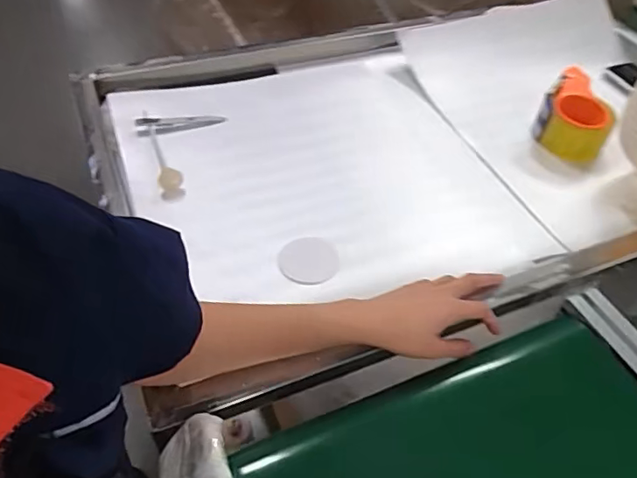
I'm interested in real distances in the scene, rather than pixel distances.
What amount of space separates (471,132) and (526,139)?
8.5 cm

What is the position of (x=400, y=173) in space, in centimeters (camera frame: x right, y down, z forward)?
(11.9, -9.5, 78.1)

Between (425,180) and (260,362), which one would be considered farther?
(425,180)

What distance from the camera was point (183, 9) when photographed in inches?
54.46

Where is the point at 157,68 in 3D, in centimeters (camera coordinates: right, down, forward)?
(-25.6, -27.1, 85.7)

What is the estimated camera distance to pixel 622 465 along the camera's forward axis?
23.18 inches

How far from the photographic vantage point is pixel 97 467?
0.300 m

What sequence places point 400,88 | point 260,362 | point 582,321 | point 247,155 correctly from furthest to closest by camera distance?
point 400,88 → point 247,155 → point 582,321 → point 260,362

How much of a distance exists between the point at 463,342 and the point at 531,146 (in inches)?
16.70

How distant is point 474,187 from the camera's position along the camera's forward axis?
767 mm

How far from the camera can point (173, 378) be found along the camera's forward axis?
481 mm

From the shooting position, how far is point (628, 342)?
22.41 inches

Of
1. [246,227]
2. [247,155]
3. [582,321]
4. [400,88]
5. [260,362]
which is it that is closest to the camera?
[260,362]

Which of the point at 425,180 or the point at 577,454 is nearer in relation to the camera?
the point at 577,454

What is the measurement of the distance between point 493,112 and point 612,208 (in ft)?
0.831

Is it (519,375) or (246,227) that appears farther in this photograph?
(246,227)

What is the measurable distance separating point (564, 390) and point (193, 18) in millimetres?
1212

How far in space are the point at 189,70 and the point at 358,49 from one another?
0.321 meters

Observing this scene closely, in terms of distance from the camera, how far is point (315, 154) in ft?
2.611

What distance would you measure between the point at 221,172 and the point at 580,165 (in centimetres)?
53.0

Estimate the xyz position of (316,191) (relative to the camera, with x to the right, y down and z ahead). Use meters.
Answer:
(-0.003, -0.066, 0.747)

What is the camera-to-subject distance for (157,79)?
0.855 metres

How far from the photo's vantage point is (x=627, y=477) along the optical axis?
1.920 feet
